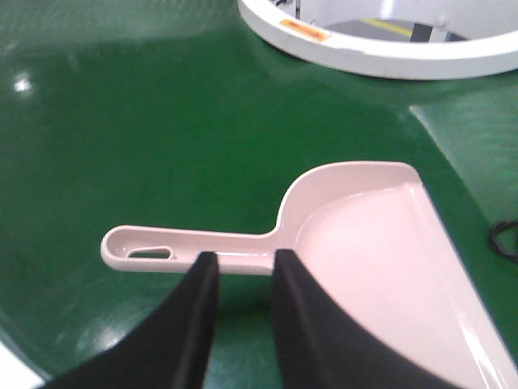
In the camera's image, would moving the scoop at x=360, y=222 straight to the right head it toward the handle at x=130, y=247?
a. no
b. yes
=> a
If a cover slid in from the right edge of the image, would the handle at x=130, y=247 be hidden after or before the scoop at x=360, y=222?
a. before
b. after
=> b
